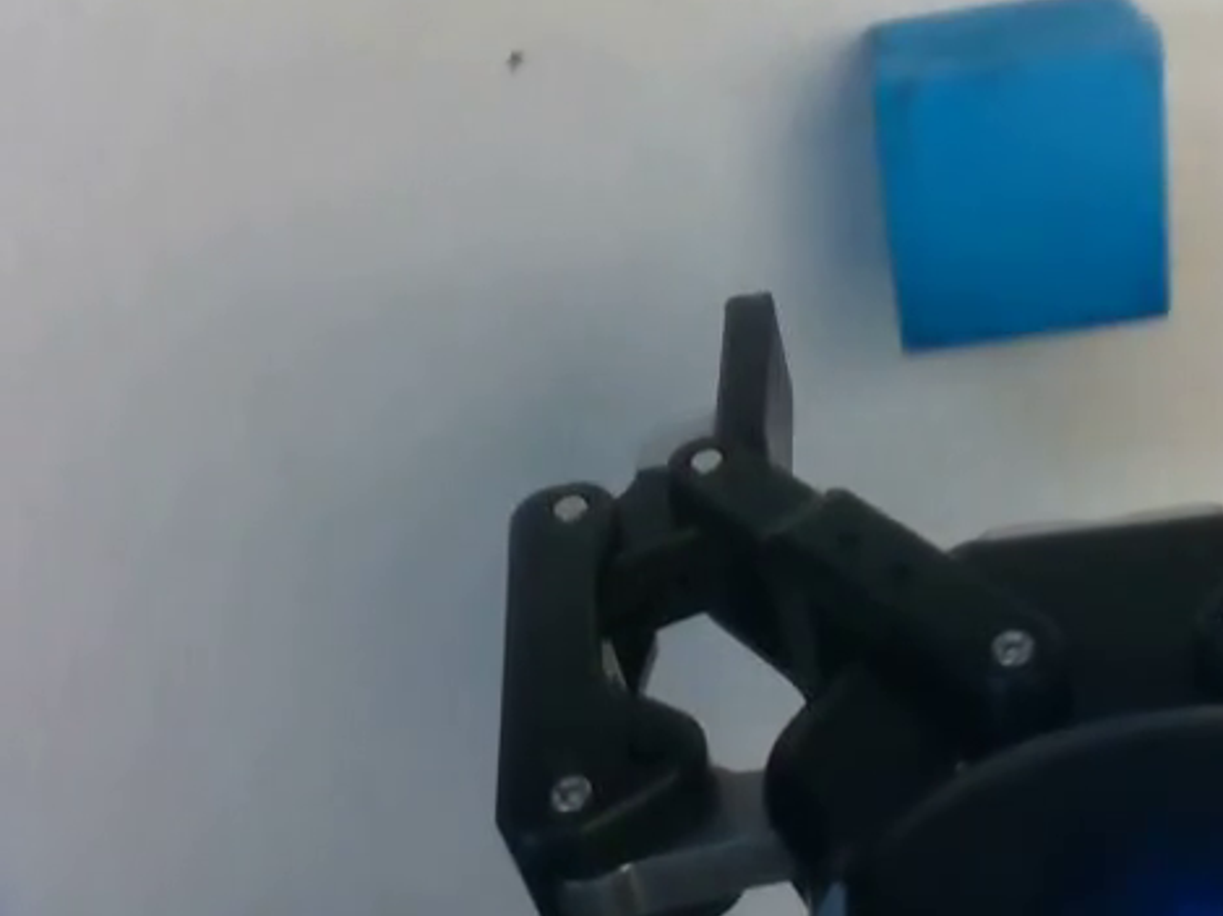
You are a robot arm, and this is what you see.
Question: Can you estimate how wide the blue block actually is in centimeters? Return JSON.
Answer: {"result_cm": 5.0}

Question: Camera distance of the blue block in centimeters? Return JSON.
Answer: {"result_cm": 27.5}

